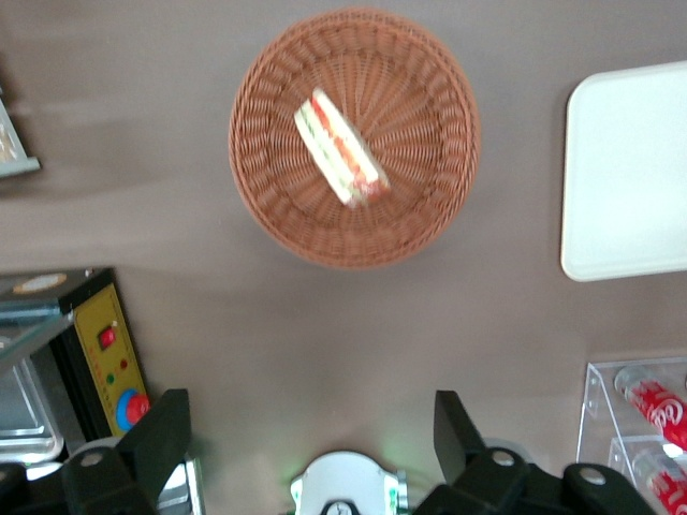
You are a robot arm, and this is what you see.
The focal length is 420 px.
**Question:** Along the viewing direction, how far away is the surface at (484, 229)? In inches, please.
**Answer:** Its depth is about 22.3 in.

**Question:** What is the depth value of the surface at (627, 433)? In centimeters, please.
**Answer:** Roughly 67.4 cm.

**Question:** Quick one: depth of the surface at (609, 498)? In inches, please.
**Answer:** Approximately 3.5 in.

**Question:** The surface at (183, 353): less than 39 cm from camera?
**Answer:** No.

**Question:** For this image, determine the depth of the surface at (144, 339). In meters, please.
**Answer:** The depth is 0.643 m.

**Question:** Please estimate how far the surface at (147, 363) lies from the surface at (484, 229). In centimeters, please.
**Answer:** Approximately 55.2 cm.

